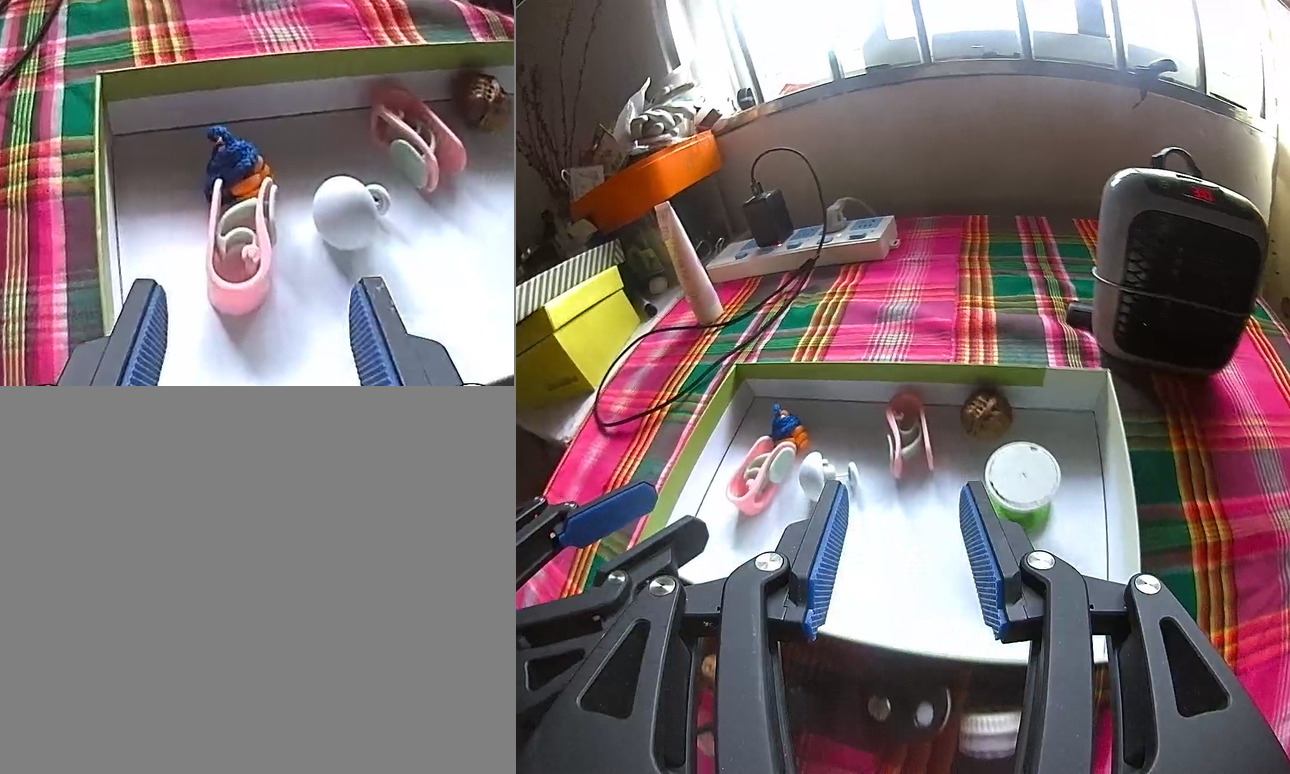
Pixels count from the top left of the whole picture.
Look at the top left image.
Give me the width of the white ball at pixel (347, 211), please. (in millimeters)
around 25 mm
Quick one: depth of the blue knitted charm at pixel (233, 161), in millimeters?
around 201 mm
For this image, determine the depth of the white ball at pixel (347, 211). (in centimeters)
around 18.6 cm
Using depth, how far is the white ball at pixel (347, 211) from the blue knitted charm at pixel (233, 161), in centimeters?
around 4.5 cm
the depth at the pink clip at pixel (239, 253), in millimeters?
around 182 mm
